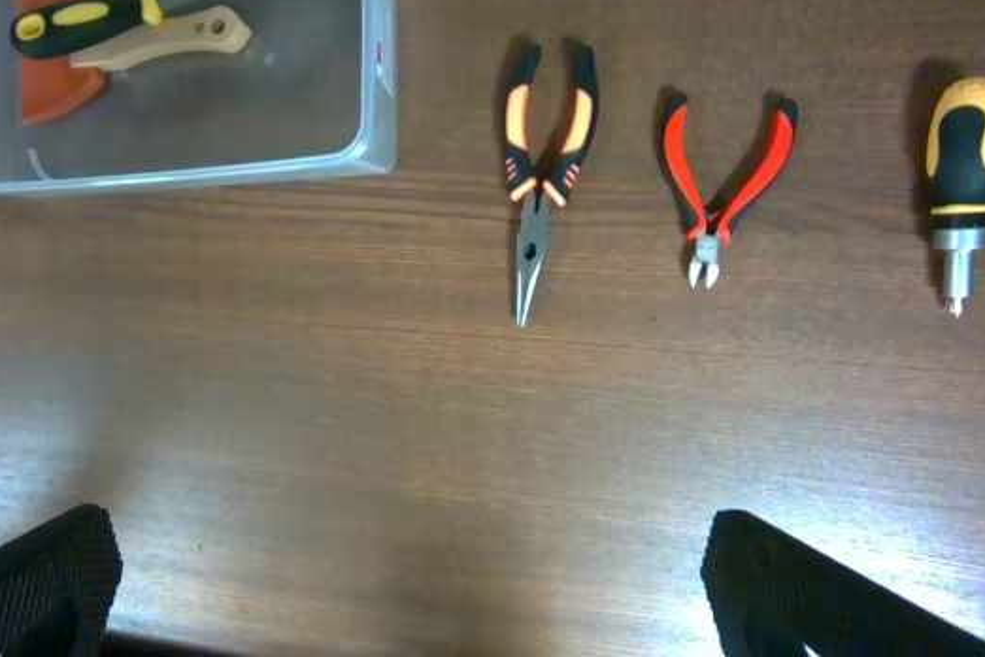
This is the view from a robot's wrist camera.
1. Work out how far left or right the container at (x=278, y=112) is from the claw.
I'd say 9.1 centimetres to the left.
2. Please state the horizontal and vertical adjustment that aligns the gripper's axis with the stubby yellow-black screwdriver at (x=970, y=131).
Move 28.0 centimetres to the right and 2.9 centimetres up.
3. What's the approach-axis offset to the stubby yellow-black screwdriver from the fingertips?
24.6 centimetres or so.
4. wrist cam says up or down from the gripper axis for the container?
Nudge it up.
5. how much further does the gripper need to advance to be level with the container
36.0 centimetres more.
